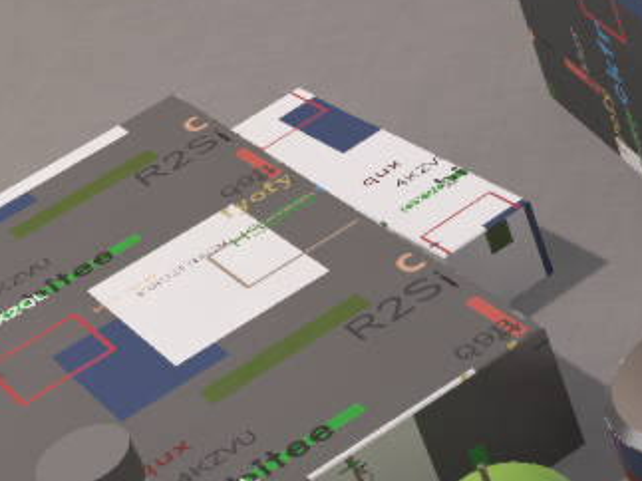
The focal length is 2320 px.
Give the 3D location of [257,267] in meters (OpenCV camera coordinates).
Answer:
(-0.025, 0.011, 0.922)

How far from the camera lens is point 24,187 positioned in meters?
1.046

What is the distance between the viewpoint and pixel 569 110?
3.448 ft

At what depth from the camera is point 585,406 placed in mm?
869

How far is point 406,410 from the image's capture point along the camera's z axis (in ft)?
2.650

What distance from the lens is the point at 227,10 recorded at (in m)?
1.268

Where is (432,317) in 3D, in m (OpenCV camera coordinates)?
(0.041, 0.028, 0.850)

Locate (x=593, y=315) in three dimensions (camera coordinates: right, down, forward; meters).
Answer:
(0.108, 0.029, 0.916)

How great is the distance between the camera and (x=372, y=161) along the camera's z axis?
1000 mm

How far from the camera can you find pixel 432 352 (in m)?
0.831

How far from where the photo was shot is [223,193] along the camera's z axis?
98.0 centimetres

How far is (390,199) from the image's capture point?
3.178 feet
